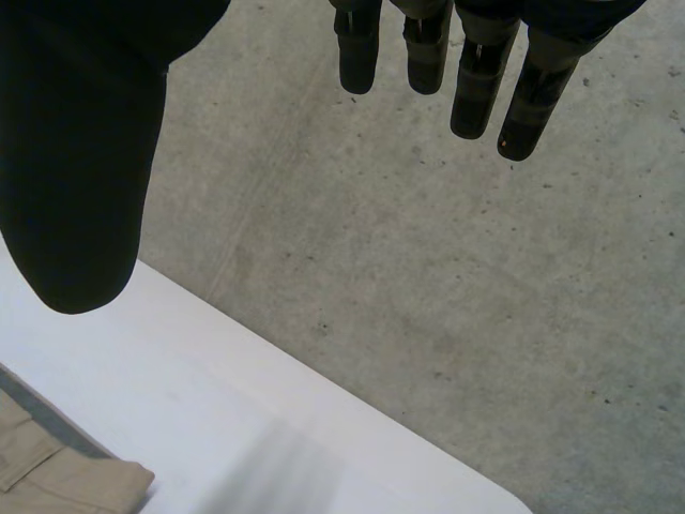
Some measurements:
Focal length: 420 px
Please report the distance between the lens and the shorts at (64, 475).
~12.0 inches.
farther from camera: pixel (70, 318) or pixel (392, 332)?
Pixel (392, 332).
Say which is more distant from the camera: pixel (335, 475) or pixel (505, 380).
Pixel (505, 380).
